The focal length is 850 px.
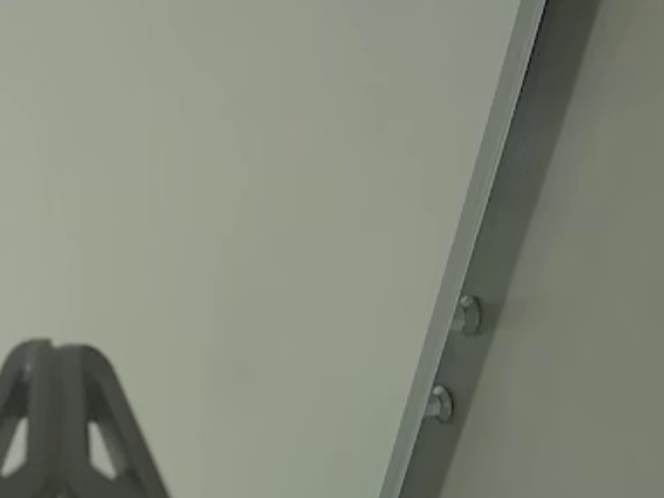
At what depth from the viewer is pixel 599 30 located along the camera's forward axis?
2.522 feet

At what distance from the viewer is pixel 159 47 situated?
0.622 m

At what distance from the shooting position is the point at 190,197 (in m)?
0.682

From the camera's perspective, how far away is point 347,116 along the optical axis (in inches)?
27.71

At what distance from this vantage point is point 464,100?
0.738 m

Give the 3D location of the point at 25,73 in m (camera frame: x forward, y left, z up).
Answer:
(0.590, 0.214, 0.130)

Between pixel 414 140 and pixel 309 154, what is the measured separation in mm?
85

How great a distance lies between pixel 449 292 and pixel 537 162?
0.132 meters

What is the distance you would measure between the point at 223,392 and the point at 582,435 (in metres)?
0.284

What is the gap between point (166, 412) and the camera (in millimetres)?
762

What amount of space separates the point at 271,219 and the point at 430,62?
6.48 inches

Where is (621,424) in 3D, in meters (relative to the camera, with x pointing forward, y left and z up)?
(0.737, -0.207, -0.134)

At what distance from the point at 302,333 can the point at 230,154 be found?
0.611 ft

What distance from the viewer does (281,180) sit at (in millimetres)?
706

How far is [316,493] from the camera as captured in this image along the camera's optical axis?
868 mm

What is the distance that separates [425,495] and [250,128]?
491mm

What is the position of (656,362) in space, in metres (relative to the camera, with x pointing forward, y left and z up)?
(0.709, -0.220, -0.083)

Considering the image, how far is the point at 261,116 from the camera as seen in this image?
0.676 m
